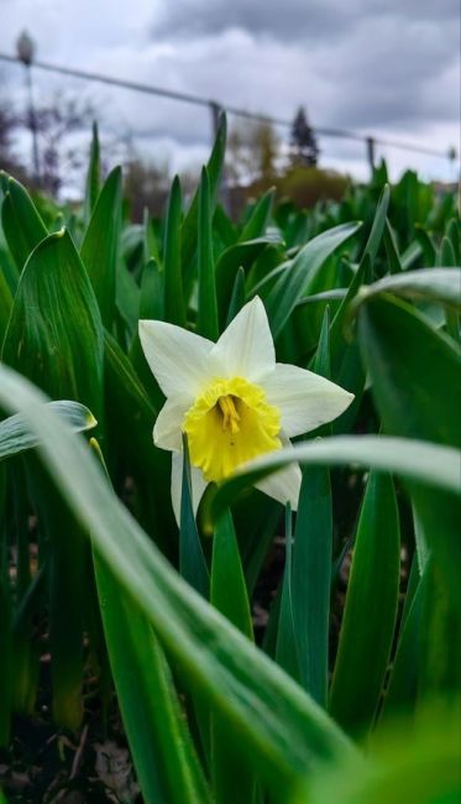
(1) Planning a pinch grasp on the white petal located at (304,398): how wide is it, in cm? Just the number.
Solution: 2.8
(2) Am I right that the yellow center of flower is wider than 10 cm? (Y/N)
Solution: N
(3) Camera-to-white petal located at (304,398) range, in cm? Just the number.
Solution: 52.4
